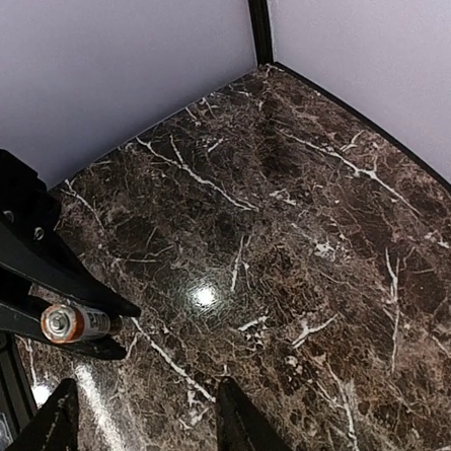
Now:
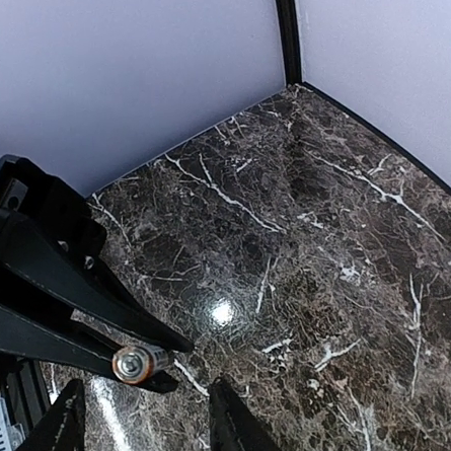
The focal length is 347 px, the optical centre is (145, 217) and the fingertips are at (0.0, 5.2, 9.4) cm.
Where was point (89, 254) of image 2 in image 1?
[39, 226]
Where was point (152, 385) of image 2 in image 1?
[94, 351]
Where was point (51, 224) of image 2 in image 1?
[0, 197]
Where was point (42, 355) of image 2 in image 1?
out of view
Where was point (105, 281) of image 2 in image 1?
[53, 249]
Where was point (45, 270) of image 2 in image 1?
out of view
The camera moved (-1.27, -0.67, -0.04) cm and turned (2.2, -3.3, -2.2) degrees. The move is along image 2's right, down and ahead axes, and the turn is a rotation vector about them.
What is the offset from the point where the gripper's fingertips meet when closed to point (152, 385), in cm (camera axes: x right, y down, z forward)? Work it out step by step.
Match in image 1: (94, 351)
Lens distortion: too large to triangulate
Depth by eye ≈ 10.6 cm
Right of the camera ≈ 0.2 cm
Down from the camera ≈ 5.6 cm
Offset = (right, down, depth) − fingertips = (0.2, 5.6, 10.6) − (0.0, 5.2, 9.4) = (0.2, 0.4, 1.2) cm
Is that point where the fingertips would close? maybe
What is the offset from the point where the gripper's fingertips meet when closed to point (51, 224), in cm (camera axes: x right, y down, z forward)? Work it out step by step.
Match in image 1: (0, 197)
Lens distortion: too large to triangulate
Depth by eye ≈ 16.6 cm
Right of the camera = (x − centre x) × depth ÷ focal length = (51 − 145) × 16.6 ÷ 347 = -4.5 cm
Down from the camera = (y − centre y) × depth ÷ focal length = (224 − 217) × 16.6 ÷ 347 = 0.3 cm
Offset = (right, down, depth) − fingertips = (-4.5, 0.3, 16.6) − (0.0, 5.2, 9.4) = (-4.5, -4.9, 7.2) cm
Is that point where the fingertips would close? no
